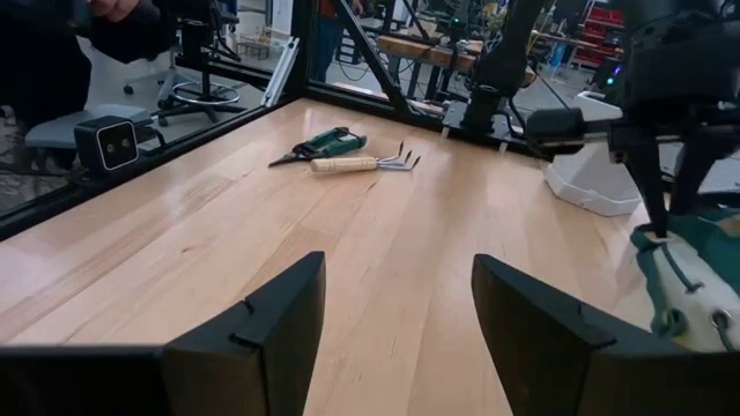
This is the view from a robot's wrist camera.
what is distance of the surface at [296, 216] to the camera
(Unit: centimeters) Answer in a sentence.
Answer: Measured from the camera, the surface at [296, 216] is 38.3 cm away.
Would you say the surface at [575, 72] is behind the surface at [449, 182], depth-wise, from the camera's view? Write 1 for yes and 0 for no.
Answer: 1
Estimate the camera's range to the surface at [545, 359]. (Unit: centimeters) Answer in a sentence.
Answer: Looking through the camera, the surface at [545, 359] is about 7.0 cm away.
